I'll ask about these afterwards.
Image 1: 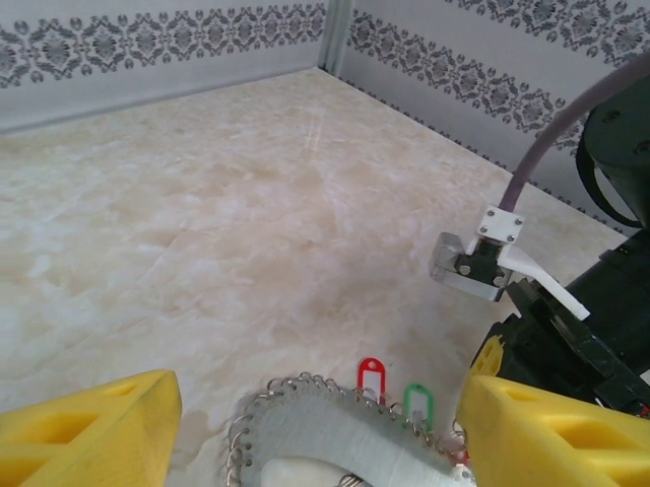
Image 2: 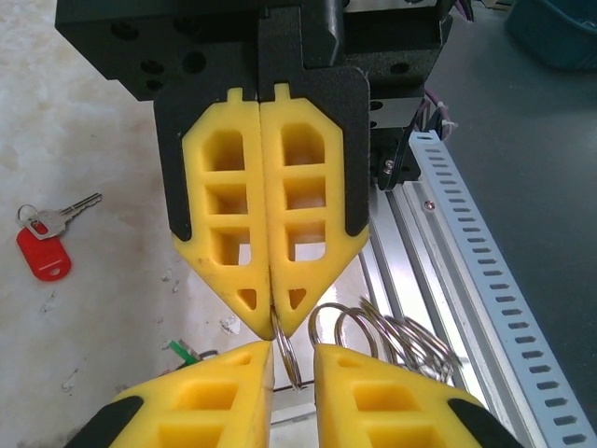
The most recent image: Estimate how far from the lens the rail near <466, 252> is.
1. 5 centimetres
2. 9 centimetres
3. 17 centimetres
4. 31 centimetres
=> 4.
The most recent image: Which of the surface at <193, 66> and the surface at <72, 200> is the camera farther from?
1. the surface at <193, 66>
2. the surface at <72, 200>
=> 2.
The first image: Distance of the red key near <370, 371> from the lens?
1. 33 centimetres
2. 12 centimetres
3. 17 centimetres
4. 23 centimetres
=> 1.
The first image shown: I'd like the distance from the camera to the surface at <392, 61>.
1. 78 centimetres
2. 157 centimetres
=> 1.
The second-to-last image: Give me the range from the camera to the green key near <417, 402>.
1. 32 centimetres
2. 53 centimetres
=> 1.
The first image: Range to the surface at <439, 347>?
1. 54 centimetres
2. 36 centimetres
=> 2.
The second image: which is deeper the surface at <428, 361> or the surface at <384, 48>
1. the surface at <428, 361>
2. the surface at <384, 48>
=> 1.
